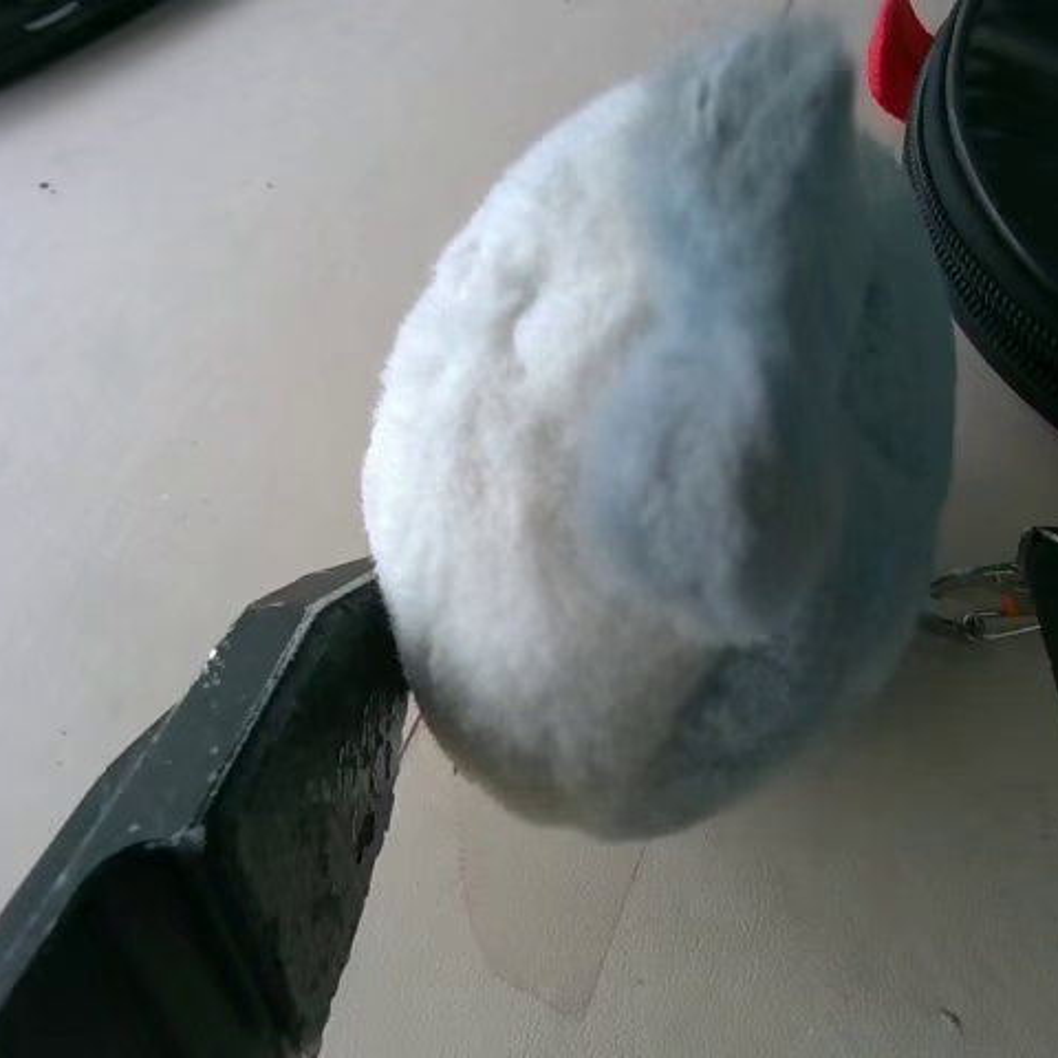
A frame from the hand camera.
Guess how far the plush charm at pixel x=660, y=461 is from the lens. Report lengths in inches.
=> 2.3in
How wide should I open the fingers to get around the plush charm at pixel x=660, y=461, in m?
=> 0.051m
